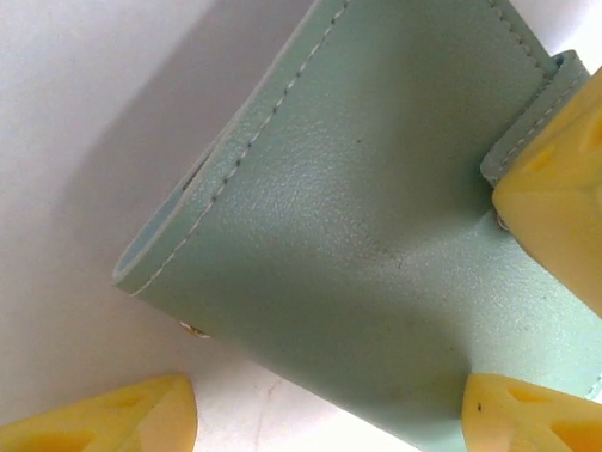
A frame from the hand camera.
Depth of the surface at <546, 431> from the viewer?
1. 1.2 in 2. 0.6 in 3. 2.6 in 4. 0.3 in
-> 3
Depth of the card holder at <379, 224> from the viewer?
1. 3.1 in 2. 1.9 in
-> 1
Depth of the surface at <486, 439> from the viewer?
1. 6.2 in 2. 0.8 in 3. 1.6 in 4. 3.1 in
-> 4
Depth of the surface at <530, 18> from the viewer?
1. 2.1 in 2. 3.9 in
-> 2
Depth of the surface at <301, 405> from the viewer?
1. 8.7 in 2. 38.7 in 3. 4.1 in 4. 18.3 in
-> 3
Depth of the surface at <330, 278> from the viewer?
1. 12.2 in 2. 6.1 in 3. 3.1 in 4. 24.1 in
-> 3
